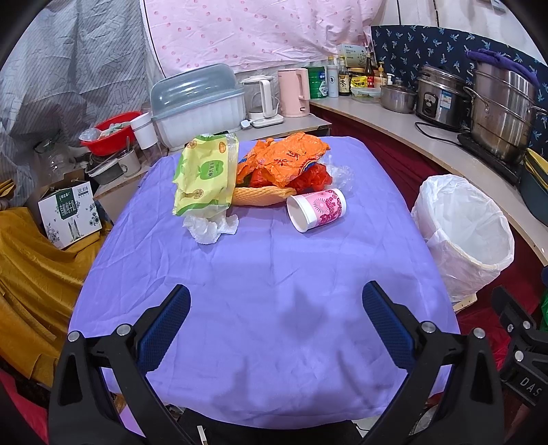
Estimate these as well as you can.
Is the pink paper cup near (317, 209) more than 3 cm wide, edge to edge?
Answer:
Yes.
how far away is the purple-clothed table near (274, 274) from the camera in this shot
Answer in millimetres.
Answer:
Roughly 295 mm.
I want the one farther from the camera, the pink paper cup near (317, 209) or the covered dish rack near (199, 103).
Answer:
The covered dish rack.
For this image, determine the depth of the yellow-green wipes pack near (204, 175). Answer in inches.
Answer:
Roughly 12.9 in.
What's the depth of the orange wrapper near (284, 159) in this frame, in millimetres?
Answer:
Roughly 344 mm.
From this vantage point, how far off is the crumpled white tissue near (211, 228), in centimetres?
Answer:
Roughly 33.6 cm.
